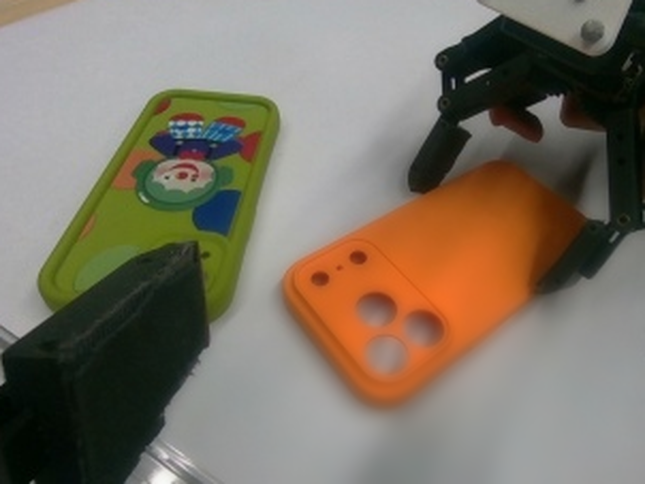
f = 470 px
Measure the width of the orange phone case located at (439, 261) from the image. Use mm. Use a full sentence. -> Width-wise, the orange phone case located at (439, 261) comes in at 76 mm.
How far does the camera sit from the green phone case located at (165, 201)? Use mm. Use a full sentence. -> The green phone case located at (165, 201) is at a depth of 220 mm.
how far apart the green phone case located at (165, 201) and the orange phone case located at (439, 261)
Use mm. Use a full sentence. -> The 3D distance between the green phone case located at (165, 201) and the orange phone case located at (439, 261) comes to 132 mm.
